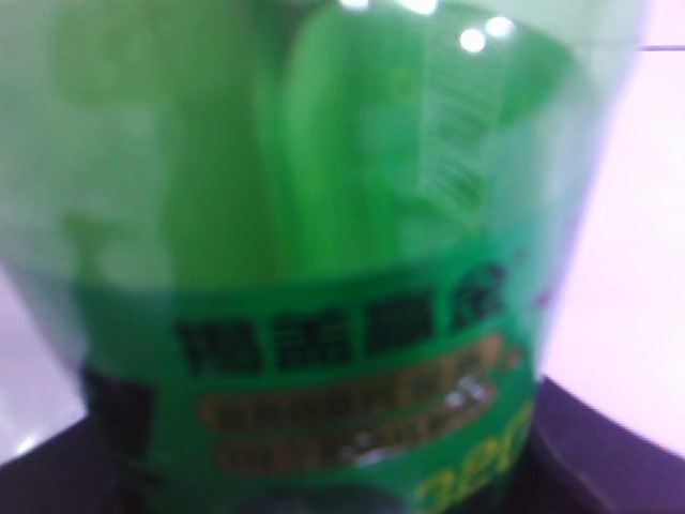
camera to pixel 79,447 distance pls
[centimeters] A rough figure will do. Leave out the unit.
7
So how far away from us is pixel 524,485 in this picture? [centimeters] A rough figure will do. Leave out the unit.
6
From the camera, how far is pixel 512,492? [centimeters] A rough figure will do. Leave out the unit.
7
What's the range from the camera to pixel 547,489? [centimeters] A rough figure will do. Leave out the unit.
6
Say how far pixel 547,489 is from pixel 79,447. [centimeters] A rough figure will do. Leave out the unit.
6
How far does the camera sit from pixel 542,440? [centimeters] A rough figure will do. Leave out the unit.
7
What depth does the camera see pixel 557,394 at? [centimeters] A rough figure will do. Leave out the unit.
8
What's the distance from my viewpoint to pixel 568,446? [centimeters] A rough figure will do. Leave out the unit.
7
